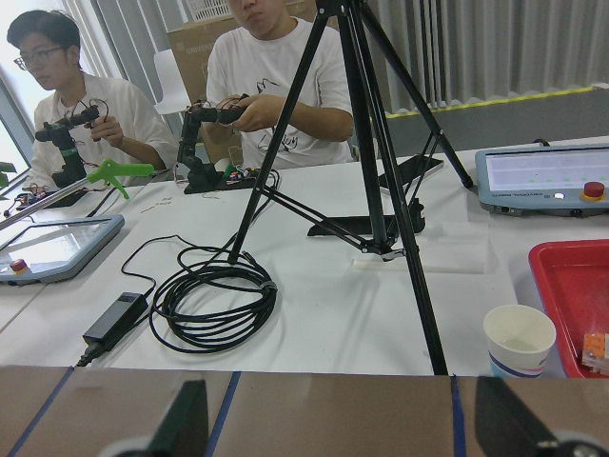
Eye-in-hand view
Q: what sideways move puts the gripper in line with the cup? Round it. Answer in a sentence.
A: To line the gripper up with the cup, it needs to move 22 cm right.
Q: How far does the camera sit from the cup? Round it. Answer in a sentence.
A: From the lens, the cup is about 48 cm away.
